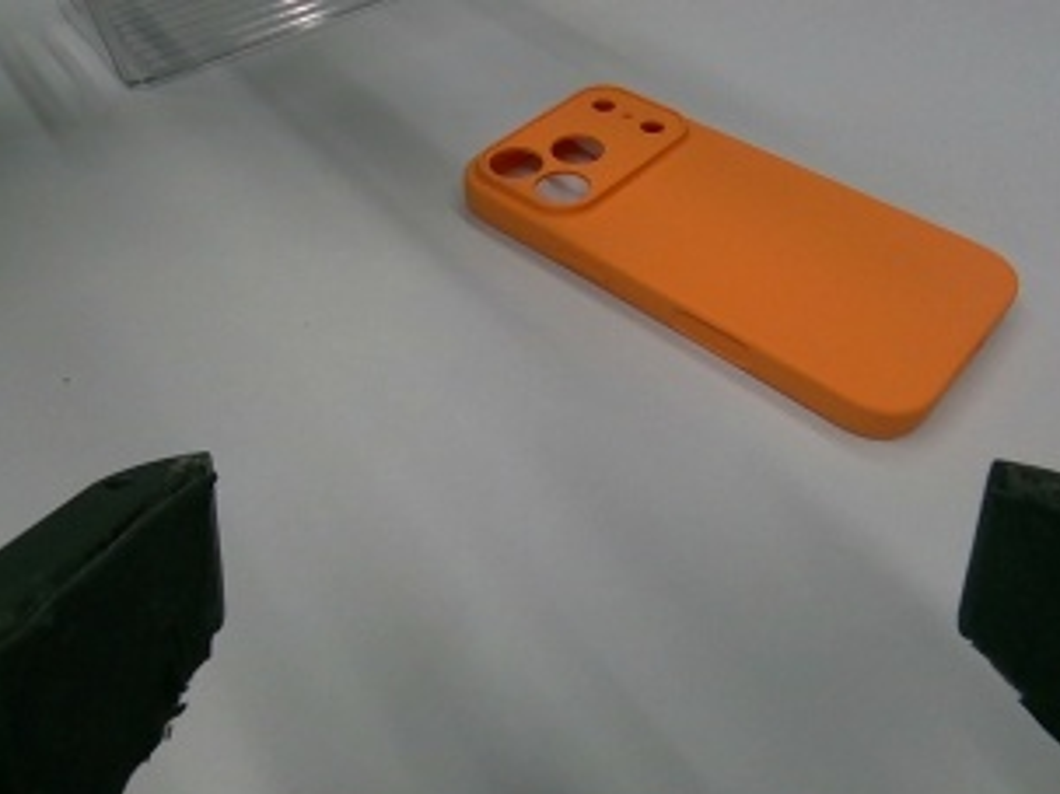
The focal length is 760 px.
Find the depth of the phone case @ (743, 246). 211 millimetres
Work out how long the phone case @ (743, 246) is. 148 millimetres
